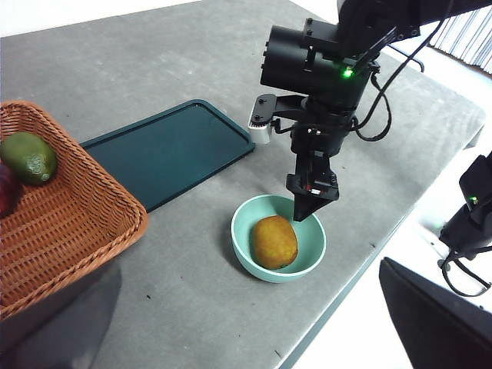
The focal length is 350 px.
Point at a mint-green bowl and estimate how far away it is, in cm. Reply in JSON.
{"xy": [262, 207], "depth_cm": 47.4}
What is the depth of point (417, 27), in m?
0.313
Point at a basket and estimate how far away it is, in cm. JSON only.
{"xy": [72, 223], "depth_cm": 43.5}
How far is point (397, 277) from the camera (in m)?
0.107
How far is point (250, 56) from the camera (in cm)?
82.6
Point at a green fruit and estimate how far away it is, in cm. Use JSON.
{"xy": [26, 154], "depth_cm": 42.6}
